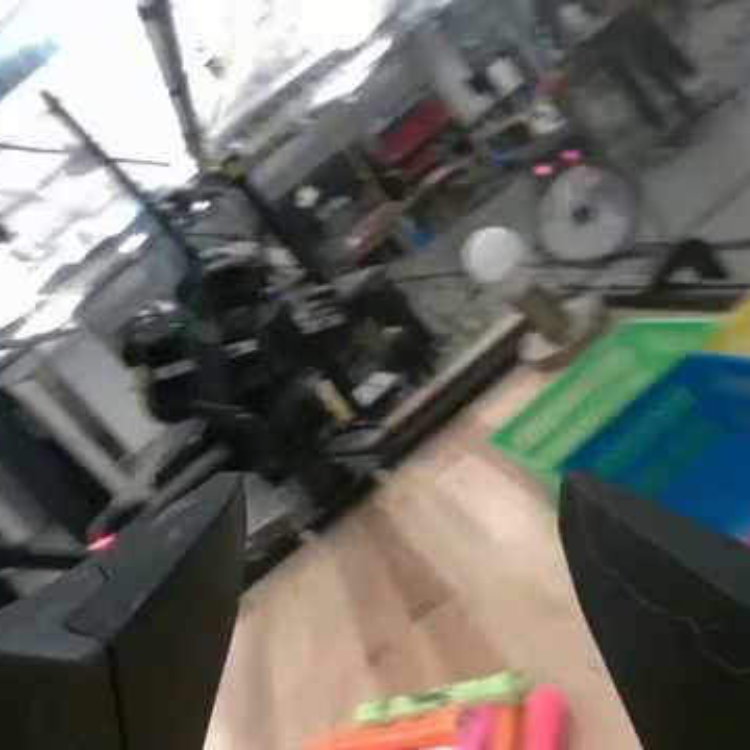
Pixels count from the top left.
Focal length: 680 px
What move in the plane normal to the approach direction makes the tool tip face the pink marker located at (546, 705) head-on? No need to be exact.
Right 94 mm, down 217 mm

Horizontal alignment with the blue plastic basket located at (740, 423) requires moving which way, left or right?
Right

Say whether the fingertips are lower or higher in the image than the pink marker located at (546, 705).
Higher

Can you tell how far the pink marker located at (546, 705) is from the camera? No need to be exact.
339 mm

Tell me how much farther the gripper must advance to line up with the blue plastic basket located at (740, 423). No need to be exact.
280 mm

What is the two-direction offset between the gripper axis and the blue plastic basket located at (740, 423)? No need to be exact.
Right 235 mm, down 114 mm

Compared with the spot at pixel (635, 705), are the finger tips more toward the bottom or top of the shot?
Top

